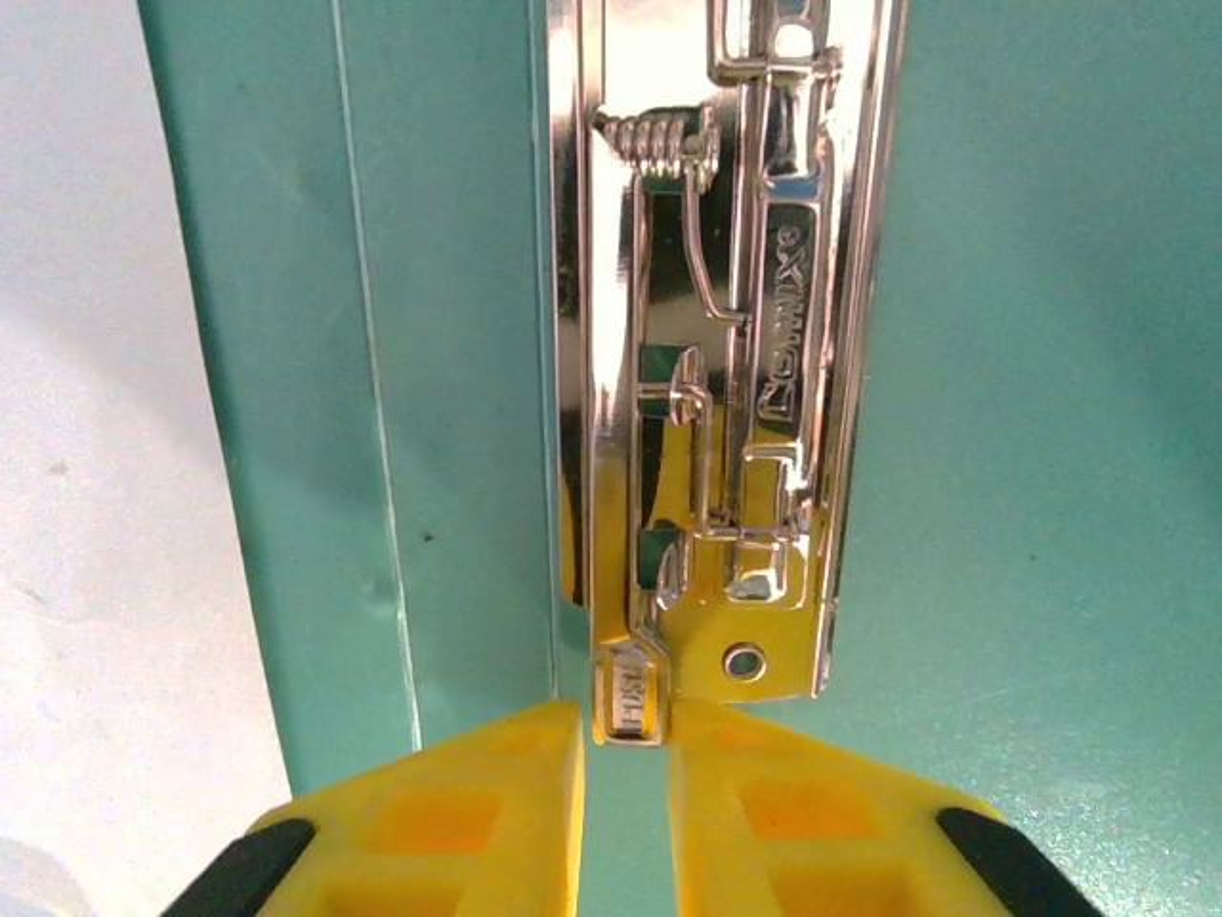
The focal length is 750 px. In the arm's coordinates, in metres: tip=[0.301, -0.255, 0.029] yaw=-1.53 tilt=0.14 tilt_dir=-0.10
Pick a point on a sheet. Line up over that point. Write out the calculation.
Sheet: at (96, 478)
Going straight down, the gripper lands at: (624, 736)
Gap right in the image: about -0.065 m
Gap up in the image: about 0.032 m
Image right, in the arm's axes = (cos(yaw), sin(yaw)) = (cos(-1.53), sin(-1.53)) = (0.041, -0.999)
Image up, in the arm's axes = (-sin(yaw), cos(yaw)) = (0.999, 0.041)
Move = gap right * image right + gap up * image up = -0.065 * (0.041, -0.999) + 0.032 * (0.999, 0.041) = (0.029, 0.066) m
Goal = tip + move = (0.301, -0.255) + (0.029, 0.066) = (0.330, -0.189) m
Distance to move = sqrt(0.029^2 + 0.066^2) = 0.072 m
Lined up to begin with (within 0.02 m)? 0.072 >= 0.02, so no
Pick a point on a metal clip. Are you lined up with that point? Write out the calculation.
Metal clip: at (736, 383)
Going straight down, the gripper lands at: (624, 736)
Gap right in the image: about 0.013 m
Gap up in the image: about 0.045 m
Image right, in the arm's axes = (cos(yaw), sin(yaw)) = (cos(-1.53), sin(-1.53)) = (0.041, -0.999)
Image up, in the arm's axes = (-sin(yaw), cos(yaw)) = (0.999, 0.041)
Move = gap right * image right + gap up * image up = 0.013 * (0.041, -0.999) + 0.045 * (0.999, 0.041) = (0.045, -0.011) m
Goal = tip + move = (0.301, -0.255) + (0.045, -0.011) = (0.346, -0.266) m
Distance to move = sqrt(0.045^2 + (-0.011)^2) = 0.046 m
Lined up (within 0.02 m)? 0.046 >= 0.02, so no
